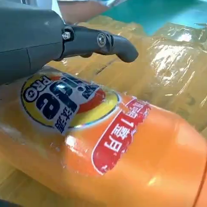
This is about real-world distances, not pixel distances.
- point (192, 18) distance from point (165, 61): 211 millimeters
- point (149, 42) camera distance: 315 millimeters
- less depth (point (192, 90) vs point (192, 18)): point (192, 90)
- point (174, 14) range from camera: 431 millimeters
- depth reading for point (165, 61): 272 millimeters
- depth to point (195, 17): 421 millimeters
